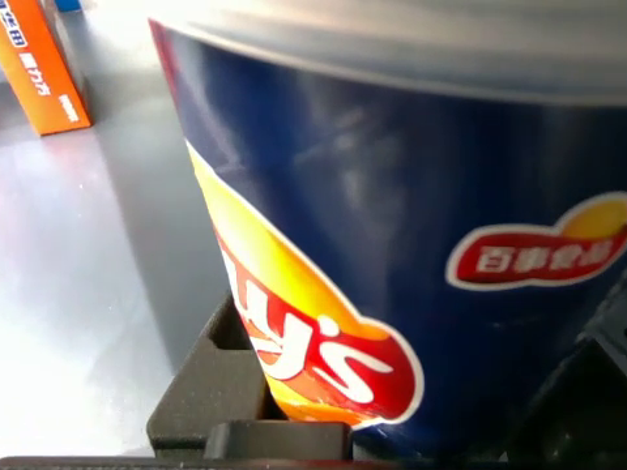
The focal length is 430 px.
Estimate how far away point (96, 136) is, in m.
0.40
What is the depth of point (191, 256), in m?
0.30
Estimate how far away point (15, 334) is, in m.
0.25
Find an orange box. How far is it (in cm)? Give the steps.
Position in the image: (18, 25)
Edge pixels: (5, 74), (62, 46)
Span in pixels = sqrt((62 - 5)^2 + (74 - 46)^2) = 64 px
Real span: about 5.0 cm
Distance from the camera = focal length * real span / span in pixels = 430 * 5.0 / 64 = 33.6 cm
